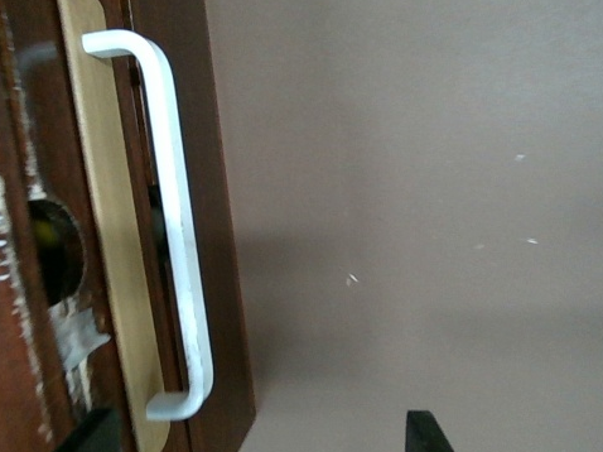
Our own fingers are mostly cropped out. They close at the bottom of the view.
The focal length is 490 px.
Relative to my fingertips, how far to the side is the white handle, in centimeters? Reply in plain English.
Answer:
I'd say 6.2 centimeters to the left.
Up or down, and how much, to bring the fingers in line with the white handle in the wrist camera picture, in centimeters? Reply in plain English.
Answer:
14.0 centimeters up in the tool frame.
